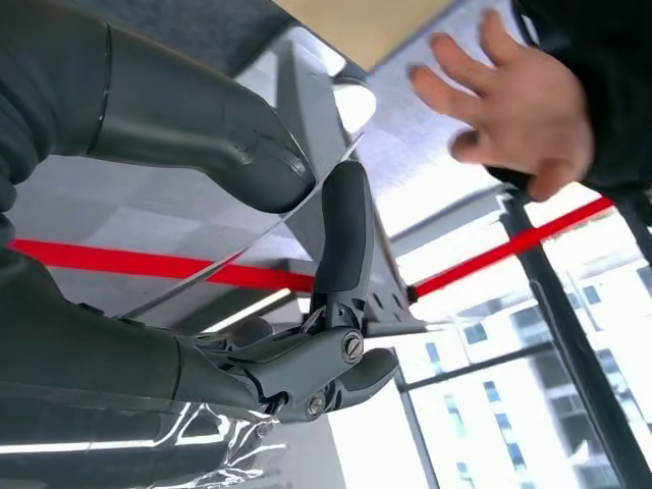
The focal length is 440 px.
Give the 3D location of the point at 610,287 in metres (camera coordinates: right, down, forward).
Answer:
(2.131, 0.326, 3.301)

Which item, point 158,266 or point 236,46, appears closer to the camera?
point 158,266

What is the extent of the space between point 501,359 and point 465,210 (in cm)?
133.2

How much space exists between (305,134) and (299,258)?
2626mm

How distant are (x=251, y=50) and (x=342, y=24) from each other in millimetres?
1151

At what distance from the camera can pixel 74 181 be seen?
1987mm

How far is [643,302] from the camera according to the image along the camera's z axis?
10.357ft

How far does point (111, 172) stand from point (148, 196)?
0.296 meters

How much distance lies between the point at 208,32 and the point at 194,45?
2.74 inches

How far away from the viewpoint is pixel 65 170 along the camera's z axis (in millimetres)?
1899

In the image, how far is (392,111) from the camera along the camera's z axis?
2.246 m

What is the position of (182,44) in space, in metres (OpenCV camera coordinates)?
(-0.478, -0.667, 1.453)

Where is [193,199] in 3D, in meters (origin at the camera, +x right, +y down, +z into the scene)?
(-0.744, -0.253, 2.439)

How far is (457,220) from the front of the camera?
3891 millimetres

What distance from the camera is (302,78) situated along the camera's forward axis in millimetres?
1508

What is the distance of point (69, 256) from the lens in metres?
0.761

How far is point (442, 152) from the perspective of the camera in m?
2.815

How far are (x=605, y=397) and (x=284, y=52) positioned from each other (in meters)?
3.165

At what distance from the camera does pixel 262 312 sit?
4018 mm
